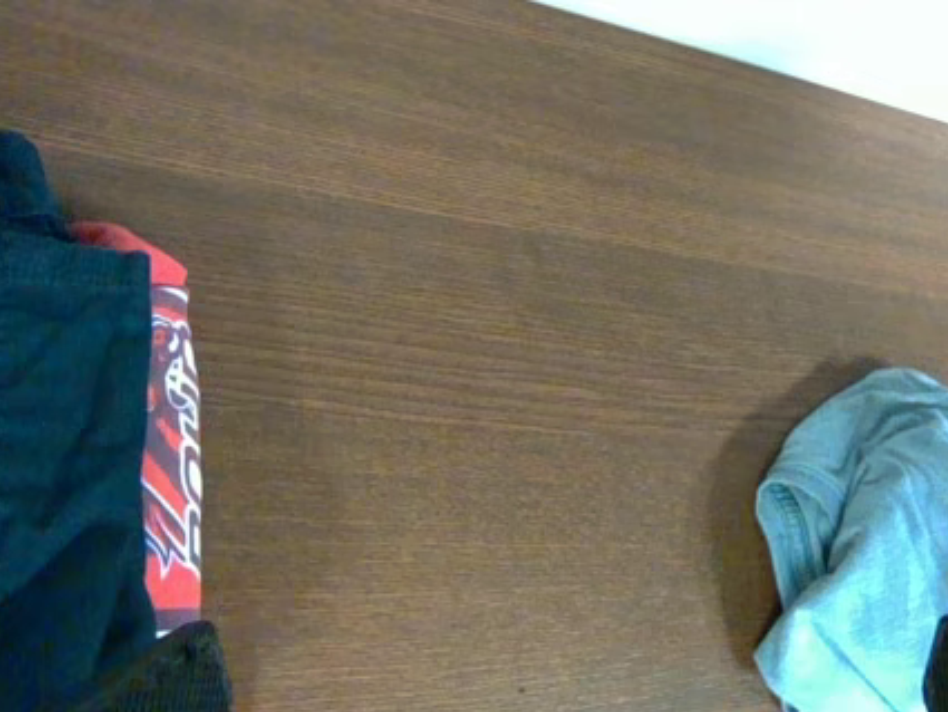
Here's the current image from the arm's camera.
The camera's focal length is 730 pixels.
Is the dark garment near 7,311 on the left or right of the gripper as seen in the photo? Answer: Confirmed: left.
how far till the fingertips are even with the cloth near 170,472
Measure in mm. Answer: 144 mm in the pointing direction.
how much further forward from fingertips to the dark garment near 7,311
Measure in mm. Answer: 135 mm in the pointing direction.
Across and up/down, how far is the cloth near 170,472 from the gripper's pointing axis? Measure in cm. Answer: It's 14.3 cm left and 6.0 cm down in the gripper's frame.
